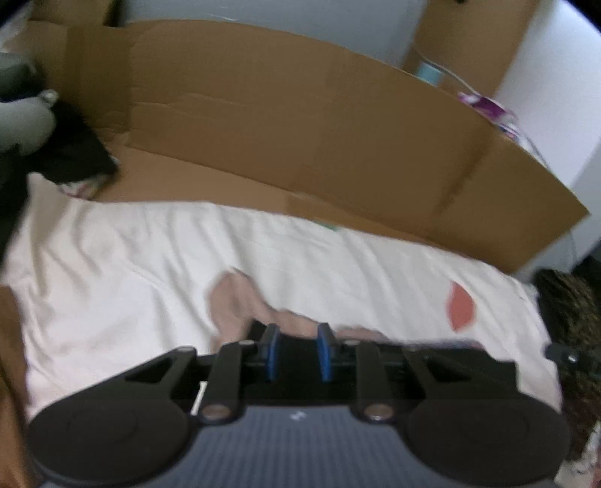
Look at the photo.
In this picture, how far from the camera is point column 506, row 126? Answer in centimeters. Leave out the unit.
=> 30.9
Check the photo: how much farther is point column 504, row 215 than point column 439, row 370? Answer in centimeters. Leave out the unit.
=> 26.2
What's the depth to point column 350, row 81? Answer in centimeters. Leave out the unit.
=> 28.0
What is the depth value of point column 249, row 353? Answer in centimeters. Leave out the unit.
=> 9.5
